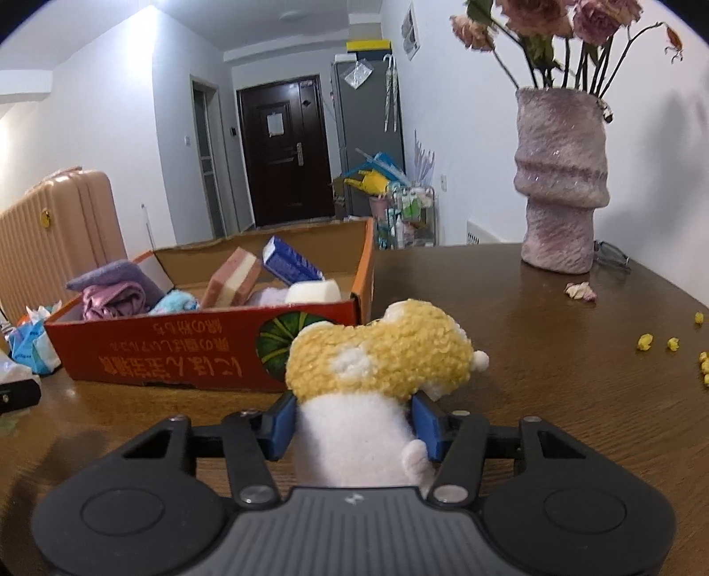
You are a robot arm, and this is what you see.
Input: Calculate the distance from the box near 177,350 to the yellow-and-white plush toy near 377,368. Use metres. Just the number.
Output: 0.157
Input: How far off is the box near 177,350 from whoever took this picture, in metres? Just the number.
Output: 0.211
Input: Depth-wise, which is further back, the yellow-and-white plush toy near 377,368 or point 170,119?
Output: point 170,119
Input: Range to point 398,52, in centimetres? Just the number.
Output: 195.4
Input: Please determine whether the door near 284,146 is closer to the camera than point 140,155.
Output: no
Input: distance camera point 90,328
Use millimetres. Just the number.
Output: 210
